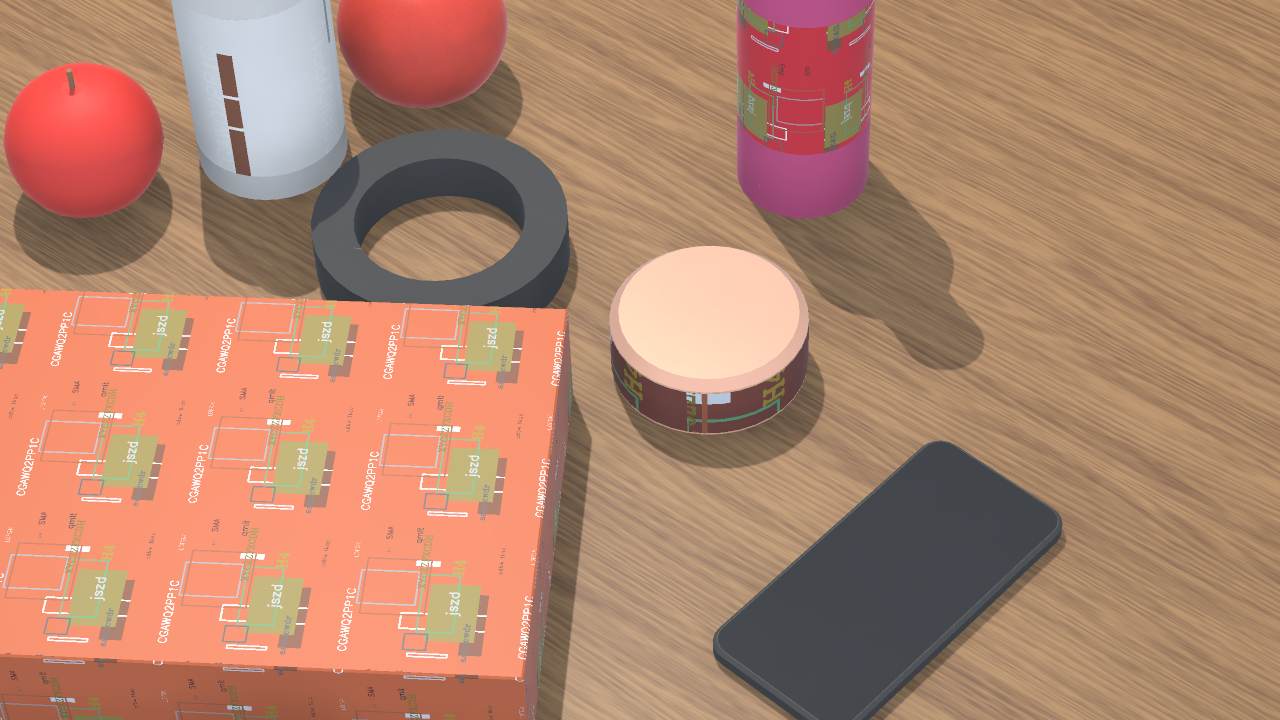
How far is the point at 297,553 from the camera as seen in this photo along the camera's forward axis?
4.048 ft

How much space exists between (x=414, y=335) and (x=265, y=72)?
0.154 meters

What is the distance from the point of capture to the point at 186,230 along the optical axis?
142.9 cm

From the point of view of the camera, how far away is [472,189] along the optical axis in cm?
143.4

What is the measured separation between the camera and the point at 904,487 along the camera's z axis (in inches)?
51.49

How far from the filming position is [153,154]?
141.2cm

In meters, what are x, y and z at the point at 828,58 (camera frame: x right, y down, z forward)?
(0.081, -0.129, 1.354)

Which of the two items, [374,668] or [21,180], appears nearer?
[374,668]

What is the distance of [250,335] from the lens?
1.312 metres

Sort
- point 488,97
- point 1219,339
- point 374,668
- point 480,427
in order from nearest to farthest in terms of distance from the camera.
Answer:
point 374,668 < point 480,427 < point 1219,339 < point 488,97

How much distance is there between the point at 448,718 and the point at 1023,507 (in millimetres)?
259

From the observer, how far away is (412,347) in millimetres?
1305

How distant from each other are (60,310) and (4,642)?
0.173 m

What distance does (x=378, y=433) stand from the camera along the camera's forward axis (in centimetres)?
127.4

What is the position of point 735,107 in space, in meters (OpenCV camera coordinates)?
(0.045, -0.118, 1.474)

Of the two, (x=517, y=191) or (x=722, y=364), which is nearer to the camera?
(x=722, y=364)

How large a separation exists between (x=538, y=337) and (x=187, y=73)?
0.222 m
